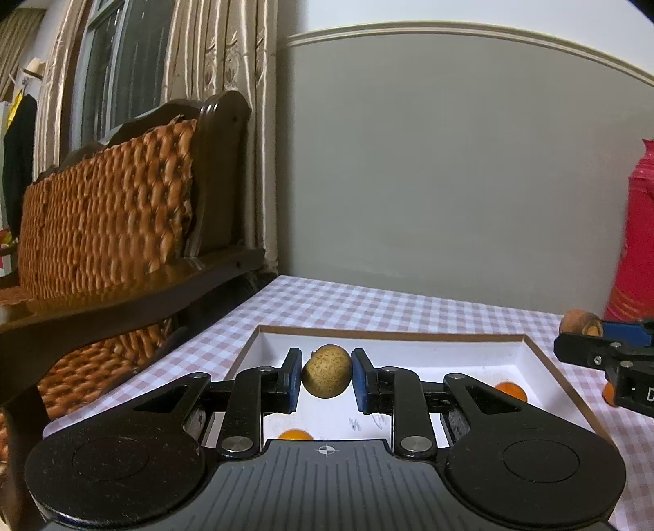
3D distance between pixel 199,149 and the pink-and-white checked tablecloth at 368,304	42.5 centimeters
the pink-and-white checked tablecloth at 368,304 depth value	52.2 centimeters
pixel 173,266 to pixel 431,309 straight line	45.2 centimeters
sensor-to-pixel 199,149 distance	50.2 centimeters
